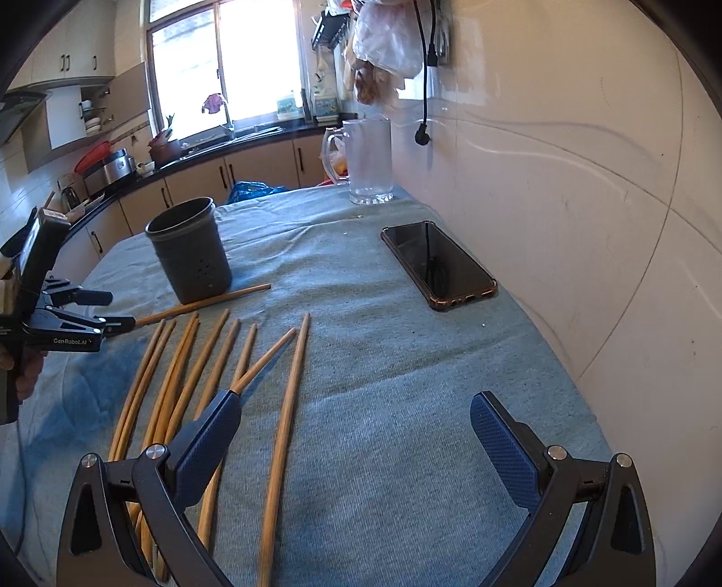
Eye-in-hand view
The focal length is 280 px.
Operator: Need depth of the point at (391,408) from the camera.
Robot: It's roughly 180 mm from the lens.
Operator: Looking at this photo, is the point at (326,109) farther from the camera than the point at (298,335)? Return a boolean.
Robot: true
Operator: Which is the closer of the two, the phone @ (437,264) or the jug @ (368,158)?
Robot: That's the phone.
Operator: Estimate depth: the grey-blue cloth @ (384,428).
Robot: The grey-blue cloth @ (384,428) sits about 168 mm away.
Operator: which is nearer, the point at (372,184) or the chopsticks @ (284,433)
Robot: The chopsticks @ (284,433) is the nearer one.
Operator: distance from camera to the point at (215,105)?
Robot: Looks like 1162 mm.
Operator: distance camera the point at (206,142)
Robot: I'd estimate 1446 mm.
